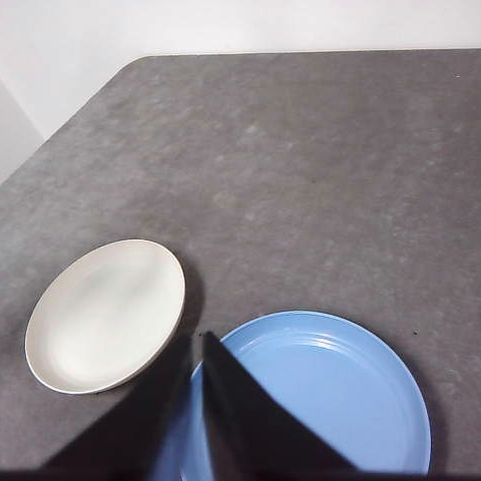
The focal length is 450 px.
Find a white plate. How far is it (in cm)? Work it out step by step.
Location: (108, 314)
Opposite edges: (41, 382), (170, 252)
Size in the image = sqrt((170 - 41)^2 + (382 - 252)^2) = 183 px
Actual size: about 19.8 cm
Distance = focal length * actual size / size in the image = 450 * 19.8 / 183 = 48.7 cm
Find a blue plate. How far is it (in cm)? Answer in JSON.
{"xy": [328, 392], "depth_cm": 38.8}
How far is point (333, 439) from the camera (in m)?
0.36
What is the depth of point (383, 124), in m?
0.59
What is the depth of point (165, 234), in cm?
59.6
